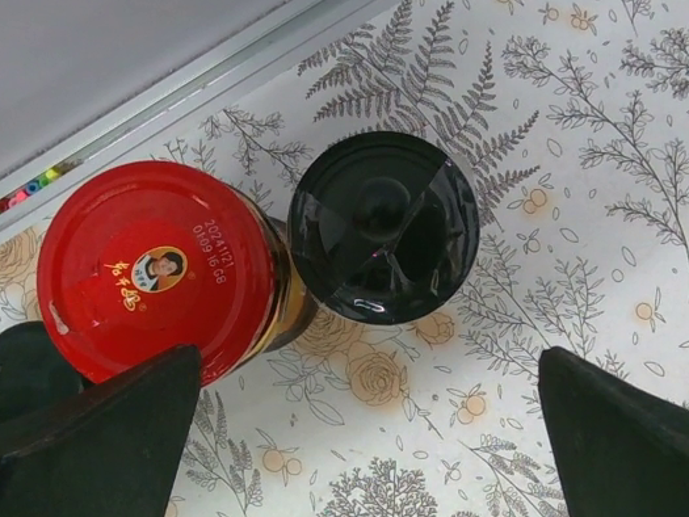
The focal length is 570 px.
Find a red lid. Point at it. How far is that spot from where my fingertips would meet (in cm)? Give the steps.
Where the fingertips would meet: pixel (368, 358), depth ≈ 14.9 cm
Red lid: pixel (154, 268), depth ≈ 15.3 cm
Forward = object depth - fingertip depth = 15.3 - 14.9 = 0.4 cm
Right of the fingertips ≈ -5.8 cm
Down from the fingertips ≈ -2.4 cm
Total distance = √(forward² + right² + down²) = √(0.4² + (-5.8)² + (-2.4)²) = 6.3 cm
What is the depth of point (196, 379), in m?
0.15
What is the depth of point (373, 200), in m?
0.17
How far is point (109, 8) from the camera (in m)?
0.26
